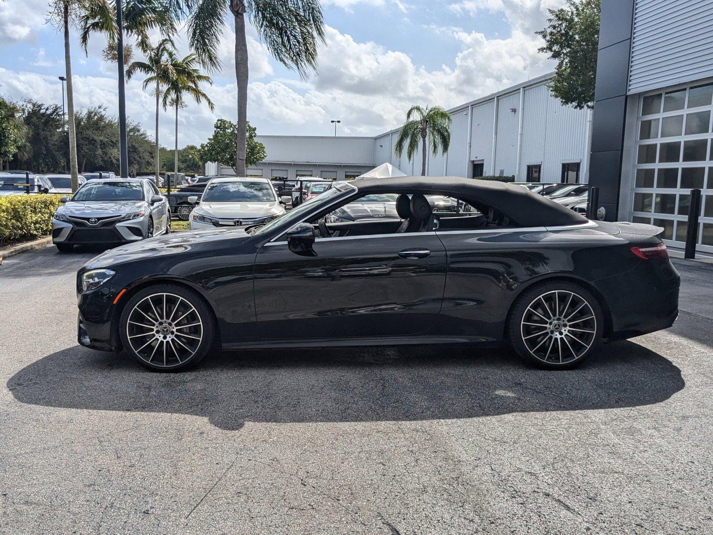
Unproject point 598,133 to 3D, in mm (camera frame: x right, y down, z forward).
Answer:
(6070, -3362, 16047)

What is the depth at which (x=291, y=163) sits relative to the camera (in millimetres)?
77188

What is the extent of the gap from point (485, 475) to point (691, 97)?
1280 cm

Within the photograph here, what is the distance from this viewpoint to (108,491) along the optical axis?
3.03 m

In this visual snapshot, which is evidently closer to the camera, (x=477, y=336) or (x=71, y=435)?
(x=71, y=435)

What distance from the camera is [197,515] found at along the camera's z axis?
2.82 metres

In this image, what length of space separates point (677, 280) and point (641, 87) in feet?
36.3

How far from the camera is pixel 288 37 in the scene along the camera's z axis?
66.8ft

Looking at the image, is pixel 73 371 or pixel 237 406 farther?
pixel 73 371

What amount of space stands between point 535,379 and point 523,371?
20 cm

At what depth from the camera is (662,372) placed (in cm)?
490

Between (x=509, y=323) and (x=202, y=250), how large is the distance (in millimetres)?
2407

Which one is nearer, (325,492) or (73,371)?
(325,492)

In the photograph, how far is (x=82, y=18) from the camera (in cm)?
2212

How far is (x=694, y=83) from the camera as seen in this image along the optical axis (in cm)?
1323

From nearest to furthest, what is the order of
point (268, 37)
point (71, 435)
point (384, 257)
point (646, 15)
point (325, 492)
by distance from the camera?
1. point (325, 492)
2. point (71, 435)
3. point (384, 257)
4. point (646, 15)
5. point (268, 37)

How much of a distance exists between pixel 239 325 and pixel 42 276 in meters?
6.52

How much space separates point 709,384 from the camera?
463 cm

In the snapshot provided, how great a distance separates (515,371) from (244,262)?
223 centimetres

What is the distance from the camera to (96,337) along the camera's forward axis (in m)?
4.86

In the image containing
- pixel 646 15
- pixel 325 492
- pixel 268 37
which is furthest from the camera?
pixel 268 37

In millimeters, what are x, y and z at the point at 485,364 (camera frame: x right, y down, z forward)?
(1039, 774, 5129)

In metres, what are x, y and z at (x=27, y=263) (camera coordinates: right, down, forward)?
(-5.97, -0.08, 11.59)
